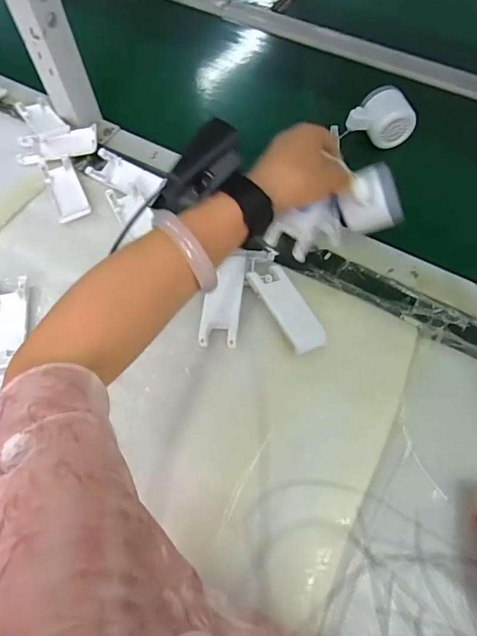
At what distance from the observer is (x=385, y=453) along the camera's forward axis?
16.43 inches

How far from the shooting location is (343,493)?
1.316ft

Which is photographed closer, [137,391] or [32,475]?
[32,475]

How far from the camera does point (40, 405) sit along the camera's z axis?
25.7 cm

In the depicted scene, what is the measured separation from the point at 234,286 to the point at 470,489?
282 mm

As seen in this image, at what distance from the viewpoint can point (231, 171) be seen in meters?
0.34

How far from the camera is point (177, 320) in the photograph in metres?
0.47

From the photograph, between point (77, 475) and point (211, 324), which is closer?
point (77, 475)

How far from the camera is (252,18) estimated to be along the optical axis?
77.5 cm

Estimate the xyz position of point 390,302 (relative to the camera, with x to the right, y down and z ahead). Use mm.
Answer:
(164, -17, 498)

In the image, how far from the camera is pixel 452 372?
447 millimetres

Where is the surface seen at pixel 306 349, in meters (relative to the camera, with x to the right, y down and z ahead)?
(0.067, 0.031, 0.451)

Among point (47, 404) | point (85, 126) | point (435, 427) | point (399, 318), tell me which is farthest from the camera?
point (85, 126)

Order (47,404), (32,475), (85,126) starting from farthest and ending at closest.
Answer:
1. (85,126)
2. (47,404)
3. (32,475)

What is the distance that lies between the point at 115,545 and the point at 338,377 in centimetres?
28.8

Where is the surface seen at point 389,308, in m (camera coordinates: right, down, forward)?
(0.159, -0.010, 0.484)

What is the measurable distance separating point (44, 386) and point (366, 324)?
314mm

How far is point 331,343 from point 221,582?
0.23m

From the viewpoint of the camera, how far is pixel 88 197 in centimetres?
56.2

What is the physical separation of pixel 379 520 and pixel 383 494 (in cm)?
2.2

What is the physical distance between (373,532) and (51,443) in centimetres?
28.1

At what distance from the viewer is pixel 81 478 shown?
226 mm
